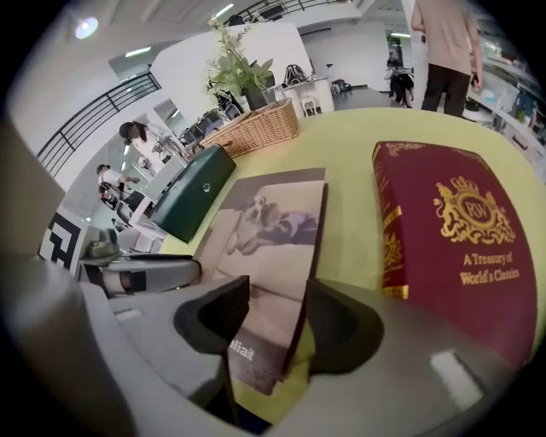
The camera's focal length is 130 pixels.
Q: What's the z-distance of pixel [235, 175] from the camera?
A: Around 31.6 centimetres
Q: Tell me the distance from the viewpoint to pixel [170, 237].
A: Around 28.6 centimetres
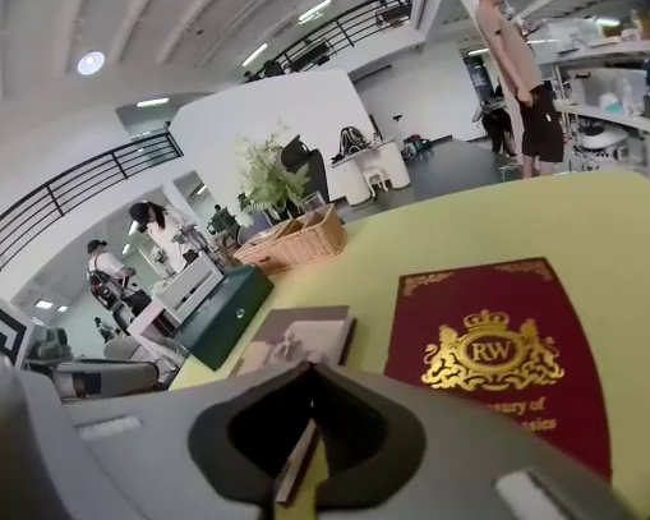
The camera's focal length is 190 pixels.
Q: What's the z-distance of pixel [152, 179] from the camera?
A: Around 292.5 centimetres
Q: Tell me the distance from the viewpoint to pixel [408, 279].
A: Around 22.5 centimetres
